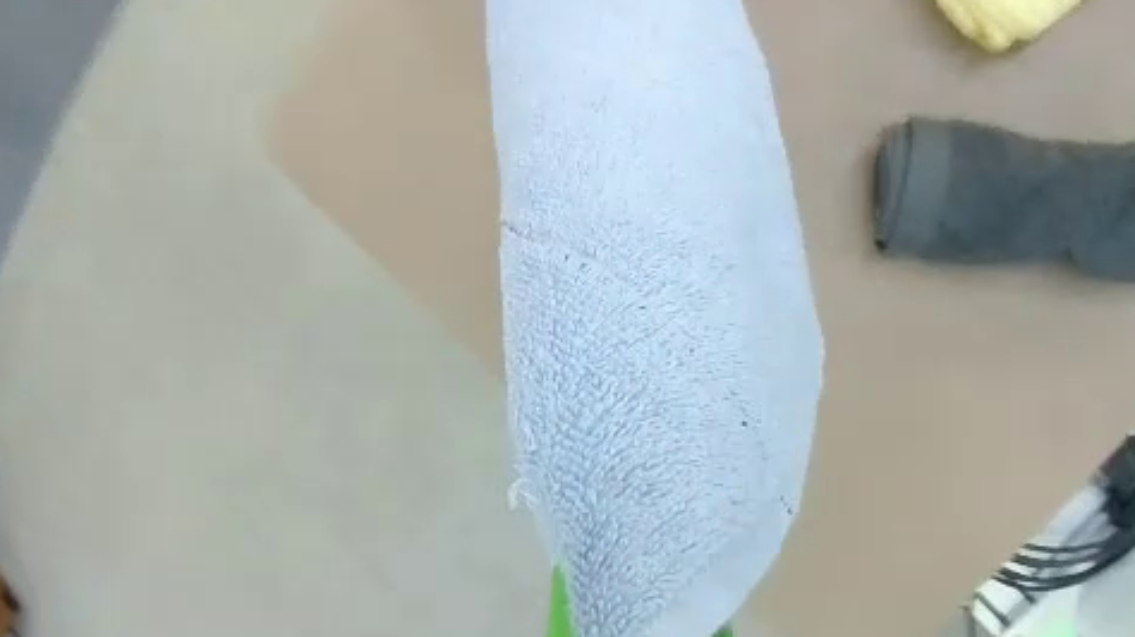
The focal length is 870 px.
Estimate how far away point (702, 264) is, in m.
0.14
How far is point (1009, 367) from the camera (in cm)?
48.7
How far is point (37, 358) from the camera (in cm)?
192.3
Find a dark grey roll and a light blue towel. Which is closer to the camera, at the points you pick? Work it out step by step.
Dark grey roll: pixel (978, 195), depth ≈ 40.8 cm
Light blue towel: pixel (659, 319), depth ≈ 13.9 cm
Depths: 13.9 < 40.8
Closer to the camera: light blue towel
